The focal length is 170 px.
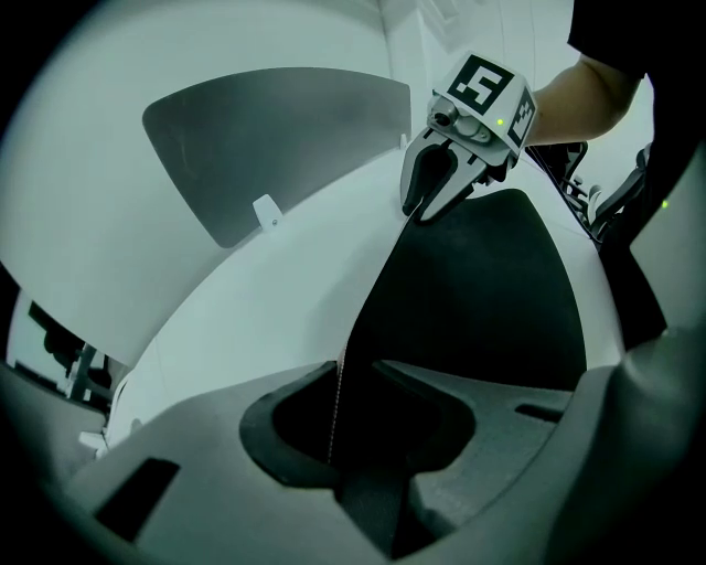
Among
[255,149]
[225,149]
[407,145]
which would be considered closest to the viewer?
[225,149]

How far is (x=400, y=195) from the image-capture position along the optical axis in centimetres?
20.6

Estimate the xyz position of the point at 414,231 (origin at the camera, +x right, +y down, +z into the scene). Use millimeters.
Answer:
(77, -65, 205)

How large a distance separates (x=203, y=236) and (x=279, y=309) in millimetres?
188

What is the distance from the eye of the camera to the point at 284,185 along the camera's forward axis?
0.879 feet

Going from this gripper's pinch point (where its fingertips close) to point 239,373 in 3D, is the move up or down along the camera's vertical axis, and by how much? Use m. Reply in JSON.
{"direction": "down", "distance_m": 0.036}

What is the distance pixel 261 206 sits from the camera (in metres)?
0.25

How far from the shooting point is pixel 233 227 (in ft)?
0.74

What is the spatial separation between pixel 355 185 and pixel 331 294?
27.9 centimetres

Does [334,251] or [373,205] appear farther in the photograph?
[373,205]

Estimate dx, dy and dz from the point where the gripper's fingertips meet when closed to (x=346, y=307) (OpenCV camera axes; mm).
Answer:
(-16, -28, 51)

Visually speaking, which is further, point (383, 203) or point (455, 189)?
point (383, 203)

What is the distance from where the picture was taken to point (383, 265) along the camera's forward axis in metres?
0.19

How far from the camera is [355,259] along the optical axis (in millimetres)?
198

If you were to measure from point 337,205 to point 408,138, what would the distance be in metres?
0.60

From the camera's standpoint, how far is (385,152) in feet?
1.58

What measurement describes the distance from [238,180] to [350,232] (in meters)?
0.19

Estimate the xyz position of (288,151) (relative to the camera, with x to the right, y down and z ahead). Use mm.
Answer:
(-118, -230, 240)

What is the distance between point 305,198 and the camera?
0.32 metres

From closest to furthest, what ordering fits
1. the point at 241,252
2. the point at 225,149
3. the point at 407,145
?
1. the point at 225,149
2. the point at 241,252
3. the point at 407,145

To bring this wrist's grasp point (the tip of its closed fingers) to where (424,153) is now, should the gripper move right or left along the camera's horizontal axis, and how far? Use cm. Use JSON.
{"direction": "right", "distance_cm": 7.7}

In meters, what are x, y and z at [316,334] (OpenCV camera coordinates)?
(-0.036, 0.049, 0.148)

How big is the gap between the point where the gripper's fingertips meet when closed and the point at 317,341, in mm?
54

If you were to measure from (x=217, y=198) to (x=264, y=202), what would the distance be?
0.08 meters

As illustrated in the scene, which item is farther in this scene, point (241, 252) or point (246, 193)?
point (241, 252)

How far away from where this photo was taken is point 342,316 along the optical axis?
0.16 m

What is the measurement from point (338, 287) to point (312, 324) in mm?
48
